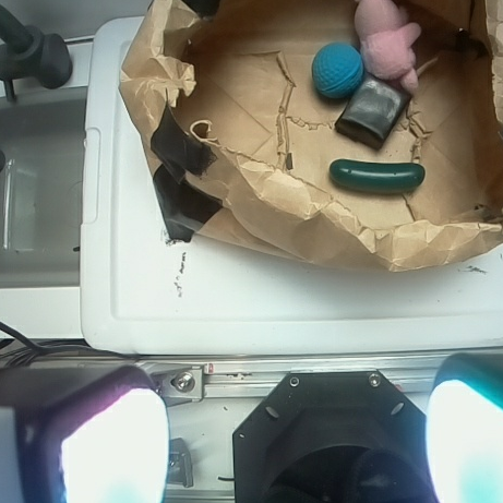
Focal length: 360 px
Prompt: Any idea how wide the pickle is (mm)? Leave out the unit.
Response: 23

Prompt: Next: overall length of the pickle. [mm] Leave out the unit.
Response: 71

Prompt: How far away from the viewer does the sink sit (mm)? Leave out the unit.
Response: 327

